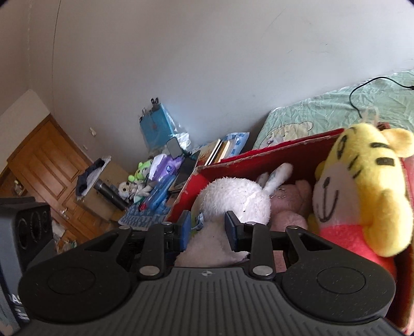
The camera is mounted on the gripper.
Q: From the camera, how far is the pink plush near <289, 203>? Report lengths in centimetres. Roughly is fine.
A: 19 cm
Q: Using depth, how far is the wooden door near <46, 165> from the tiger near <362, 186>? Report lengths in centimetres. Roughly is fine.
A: 270 cm
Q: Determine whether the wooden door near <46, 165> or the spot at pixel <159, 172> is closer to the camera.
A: The spot at pixel <159, 172>
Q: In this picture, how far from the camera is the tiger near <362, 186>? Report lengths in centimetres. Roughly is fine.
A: 9 cm
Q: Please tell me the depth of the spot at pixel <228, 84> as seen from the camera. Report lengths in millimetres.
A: 635 mm
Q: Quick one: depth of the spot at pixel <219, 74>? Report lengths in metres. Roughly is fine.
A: 0.62 m
